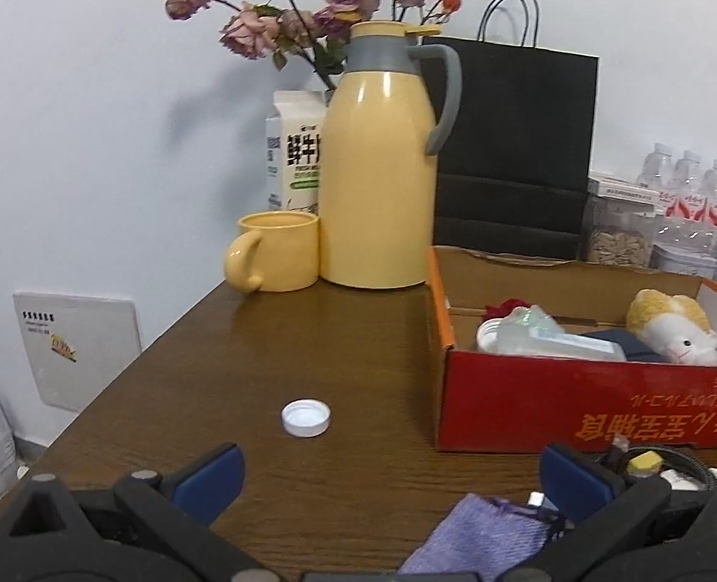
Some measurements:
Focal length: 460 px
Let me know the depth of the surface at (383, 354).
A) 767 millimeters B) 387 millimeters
B)
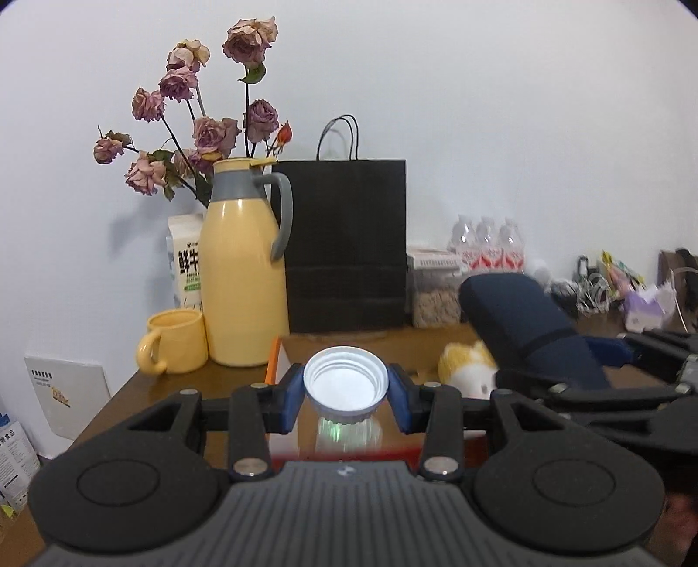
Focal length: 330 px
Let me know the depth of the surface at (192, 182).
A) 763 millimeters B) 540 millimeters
B)
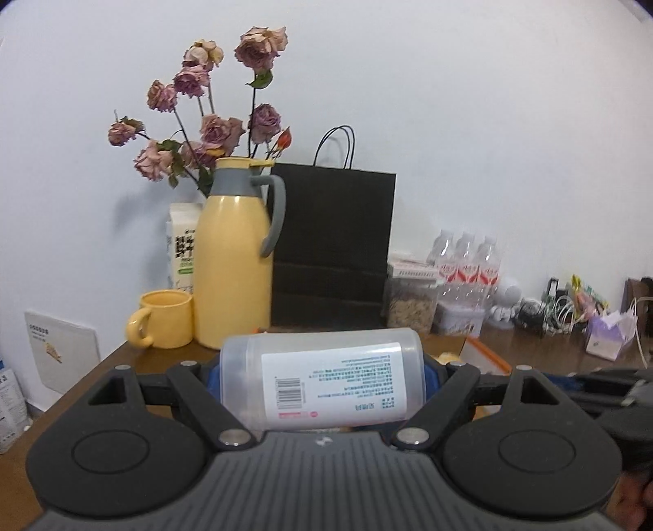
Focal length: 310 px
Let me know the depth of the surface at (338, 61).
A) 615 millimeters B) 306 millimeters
A)
